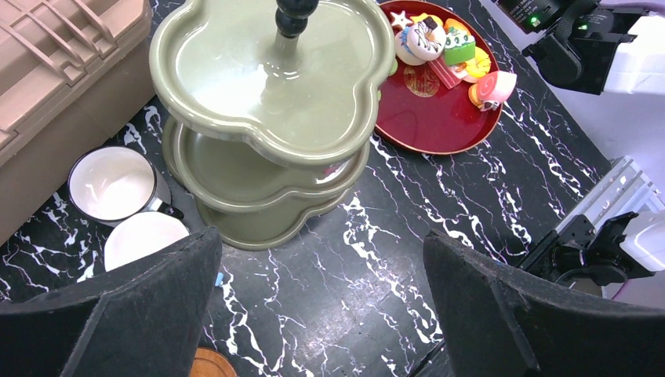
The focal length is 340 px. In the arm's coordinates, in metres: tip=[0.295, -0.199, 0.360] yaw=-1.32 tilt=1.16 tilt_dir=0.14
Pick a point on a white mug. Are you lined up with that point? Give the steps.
White mug: pixel (150, 229)
Spot straight below the gripper: (263, 268)
Gap right in the image ≈ -0.126 m
Gap up in the image ≈ 0.032 m
Image right, in the arm's axes = (cos(yaw), sin(yaw)) = (cos(-1.32), sin(-1.32)) = (0.248, -0.969)
Image up, in the arm's axes = (-sin(yaw), cos(yaw)) = (0.969, 0.248)
Move = gap right · image right + gap up · image up = -0.126 · (0.248, -0.969) + 0.032 · (0.969, 0.248) = (0.000, 0.130) m
Goal = tip + move = (0.295, -0.199) + (0.000, 0.130) = (0.295, -0.069) m
Distance to move = √(0.000² + 0.130²) = 0.130 m
Lined up (within 0.02 m)? 0.130 ≥ 0.02, so no
